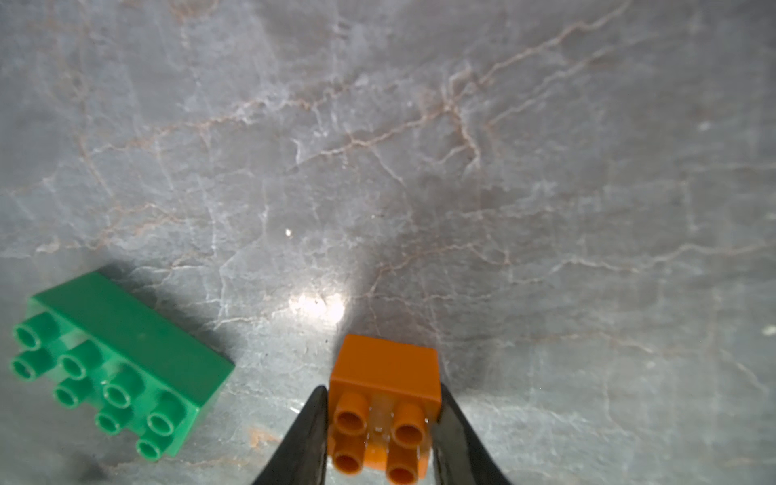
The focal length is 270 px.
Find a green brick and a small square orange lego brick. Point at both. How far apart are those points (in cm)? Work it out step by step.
Green brick: at (125, 362), depth ≈ 9.0 cm
Small square orange lego brick: at (384, 384), depth ≈ 7.8 cm
Offset across the image ≈ 8.5 cm
Depth offset = 9.0 - 7.8 = 1.2 cm
Distance = sqrt(offset across the image^2 + depth offset^2) = sqrt(8.5^2 + 1.2^2) = 8.6 cm
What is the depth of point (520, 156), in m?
0.069
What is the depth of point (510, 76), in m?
0.064
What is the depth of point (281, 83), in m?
0.072
